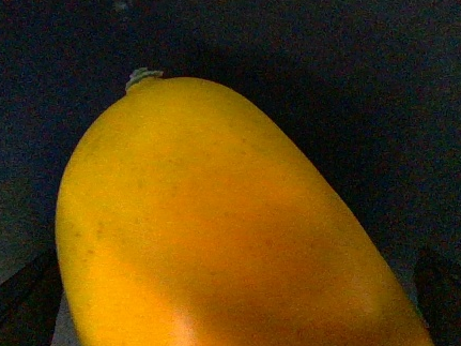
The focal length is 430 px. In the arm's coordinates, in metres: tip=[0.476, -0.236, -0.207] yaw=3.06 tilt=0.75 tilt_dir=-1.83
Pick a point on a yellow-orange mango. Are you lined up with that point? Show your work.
Yellow-orange mango: at (226, 268)
Where the gripper would land, going straight down: (227, 261)
Error right in the picture: about -0.008 m
Error up in the picture: about -0.001 m
Picture right, in the arm's axes = (cos(yaw), sin(yaw)) = (cos(3.06), sin(3.06)) = (-0.997, 0.082)
Picture up, in the arm's axes = (-sin(yaw), cos(yaw)) = (-0.082, -0.997)
Move = error right * picture right + error up * picture up = -0.008 * (-0.997, 0.082) + (-0.001) * (-0.082, -0.997) = (0.008, 0.000) m
Goal = tip + move = (0.476, -0.236) + (0.008, 0.000) = (0.484, -0.236) m
Length of the move = sqrt(0.008^2 + 0.000^2) = 0.008 m
Lined up (within 0.02 m)? 0.008 < 0.02, so yes
